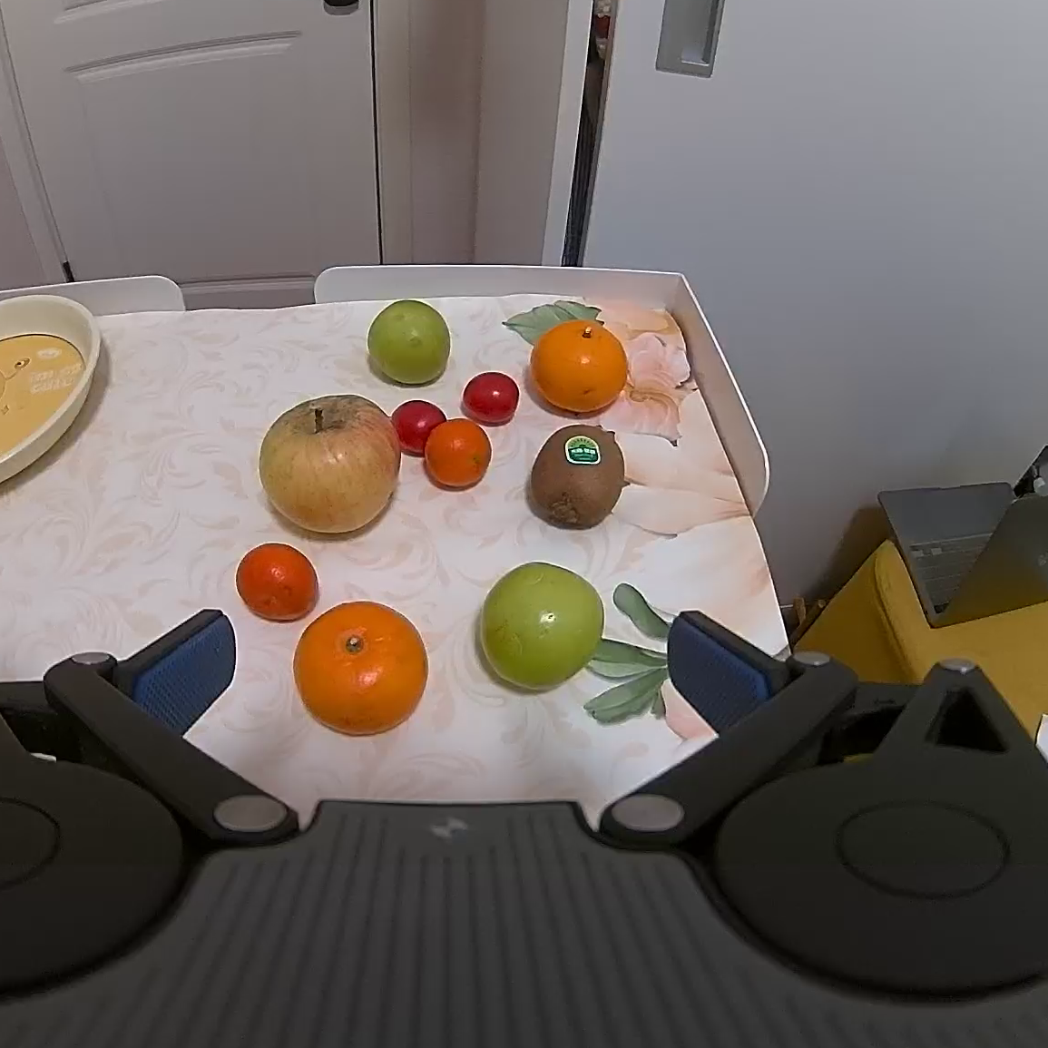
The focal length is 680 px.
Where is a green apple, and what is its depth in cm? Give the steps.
Location: (540, 626)
Edges: (511, 682), (567, 570)
Apparent size = √((567 - 511)² + (682 - 570)²) = 125 px
Actual size ≈ 5.5 cm
Distance = focal length × actual size / apparent size = 680 × 5.5 / 125 = 29.9 cm
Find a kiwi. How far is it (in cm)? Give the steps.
Location: (575, 478)
Edges: (556, 524), (599, 427)
Apparent size = √((599 - 556)² + (524 - 427)²) = 106 px
Actual size ≈ 5.8 cm
Distance = focal length × actual size / apparent size = 680 × 5.8 / 106 = 37.2 cm
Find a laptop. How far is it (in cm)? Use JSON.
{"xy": [959, 543], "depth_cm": 72.1}
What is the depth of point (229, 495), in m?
0.37
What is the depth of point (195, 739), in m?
0.28
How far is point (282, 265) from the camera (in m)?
1.44
